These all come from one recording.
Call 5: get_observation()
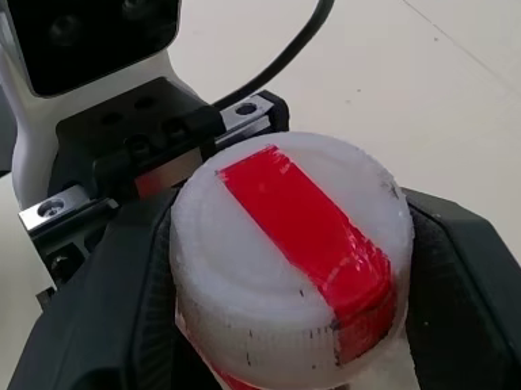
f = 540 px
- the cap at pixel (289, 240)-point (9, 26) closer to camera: The cap at pixel (289, 240)
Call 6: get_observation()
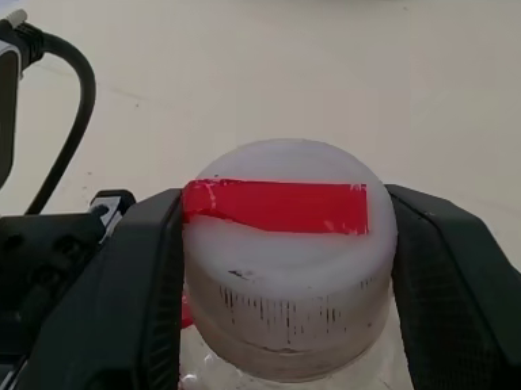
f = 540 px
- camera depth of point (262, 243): 0.088 m
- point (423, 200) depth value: 0.091 m
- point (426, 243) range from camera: 0.081 m
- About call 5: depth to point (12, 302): 0.298 m
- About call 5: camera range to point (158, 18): 0.126 m
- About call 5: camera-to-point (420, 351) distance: 0.084 m
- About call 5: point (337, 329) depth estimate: 0.075 m
